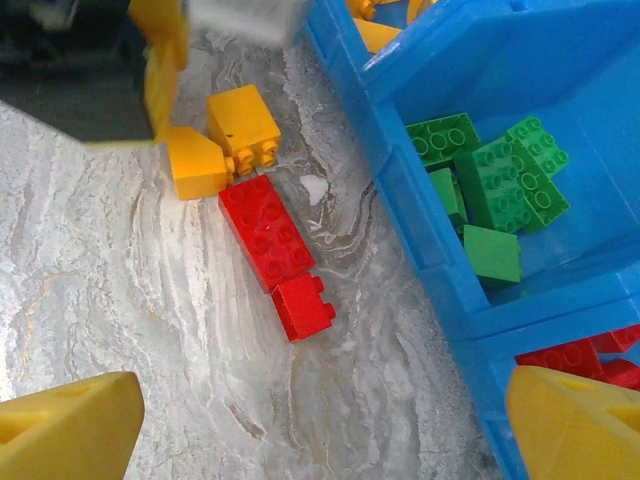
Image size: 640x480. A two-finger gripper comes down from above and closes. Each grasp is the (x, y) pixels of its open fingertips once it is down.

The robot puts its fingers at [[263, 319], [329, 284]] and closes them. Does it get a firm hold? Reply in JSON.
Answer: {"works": true}

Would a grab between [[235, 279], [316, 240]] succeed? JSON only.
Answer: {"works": true}

